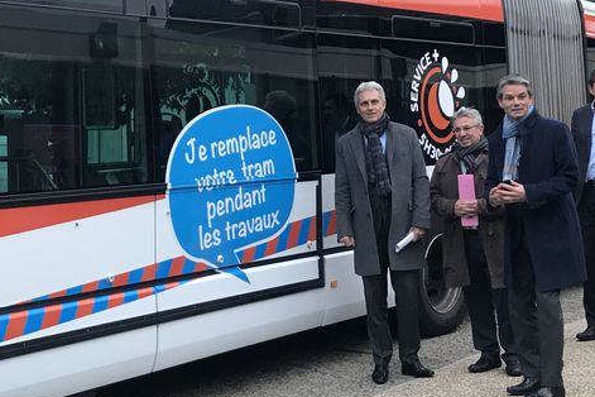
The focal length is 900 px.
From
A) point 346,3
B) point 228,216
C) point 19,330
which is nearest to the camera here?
point 19,330

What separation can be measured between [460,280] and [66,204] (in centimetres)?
265

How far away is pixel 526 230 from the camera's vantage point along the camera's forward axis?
5.16m

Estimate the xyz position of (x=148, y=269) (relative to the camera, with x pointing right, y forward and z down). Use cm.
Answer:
(-85, 509, 40)

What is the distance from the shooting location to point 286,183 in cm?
597

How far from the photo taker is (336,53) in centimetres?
645

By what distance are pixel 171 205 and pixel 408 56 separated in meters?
2.68

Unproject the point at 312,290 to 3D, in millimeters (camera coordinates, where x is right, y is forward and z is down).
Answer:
(103, 6135, 625)

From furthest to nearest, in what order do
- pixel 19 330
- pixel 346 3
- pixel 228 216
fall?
pixel 346 3 → pixel 228 216 → pixel 19 330

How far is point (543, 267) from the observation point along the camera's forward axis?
506 cm

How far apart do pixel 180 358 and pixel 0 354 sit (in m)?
1.19

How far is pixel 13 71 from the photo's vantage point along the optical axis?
4.57 meters

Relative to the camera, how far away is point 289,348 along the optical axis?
23.6 ft

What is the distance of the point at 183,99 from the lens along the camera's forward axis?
537 centimetres

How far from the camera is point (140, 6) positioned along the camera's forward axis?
515cm

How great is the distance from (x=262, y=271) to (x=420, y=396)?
4.12 ft

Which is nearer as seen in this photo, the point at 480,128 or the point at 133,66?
the point at 133,66

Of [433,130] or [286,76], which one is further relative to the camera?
[433,130]

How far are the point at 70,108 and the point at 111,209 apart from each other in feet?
1.94

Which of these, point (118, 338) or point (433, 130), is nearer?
point (118, 338)

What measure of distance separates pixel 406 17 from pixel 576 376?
118 inches

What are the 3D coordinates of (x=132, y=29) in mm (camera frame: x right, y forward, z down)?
(-945, 5118, -963)

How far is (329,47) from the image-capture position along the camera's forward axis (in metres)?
6.39
